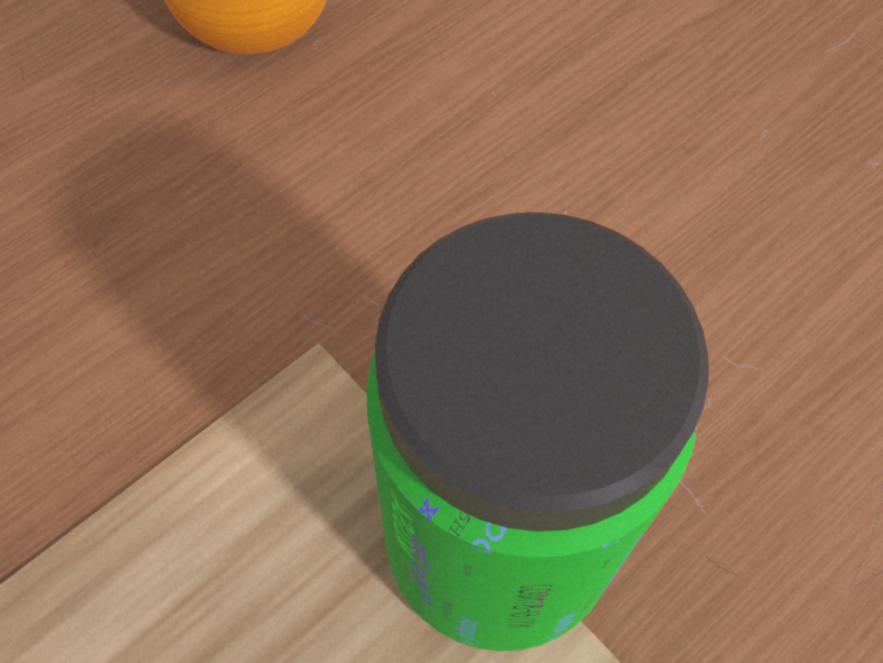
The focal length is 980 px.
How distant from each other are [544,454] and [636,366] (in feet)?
0.075

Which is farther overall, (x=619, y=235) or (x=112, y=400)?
(x=112, y=400)

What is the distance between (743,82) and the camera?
352mm

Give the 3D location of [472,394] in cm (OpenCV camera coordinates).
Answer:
(0.5, 1.0, 16.3)

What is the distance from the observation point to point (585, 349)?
167mm

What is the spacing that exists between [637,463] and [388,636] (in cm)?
12.6

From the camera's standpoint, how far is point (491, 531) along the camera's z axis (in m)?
0.170

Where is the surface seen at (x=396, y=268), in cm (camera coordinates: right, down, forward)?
(-1.4, -2.0, 31.4)

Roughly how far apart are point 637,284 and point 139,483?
16.8 cm

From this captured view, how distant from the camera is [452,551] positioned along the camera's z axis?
0.181 metres

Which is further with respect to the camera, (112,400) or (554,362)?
(112,400)

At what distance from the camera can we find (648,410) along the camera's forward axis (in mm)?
162

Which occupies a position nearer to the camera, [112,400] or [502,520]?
[502,520]

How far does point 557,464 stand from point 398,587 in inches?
4.51

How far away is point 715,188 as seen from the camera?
0.330 m

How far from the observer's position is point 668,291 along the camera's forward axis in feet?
0.565

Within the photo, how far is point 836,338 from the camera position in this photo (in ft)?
0.998
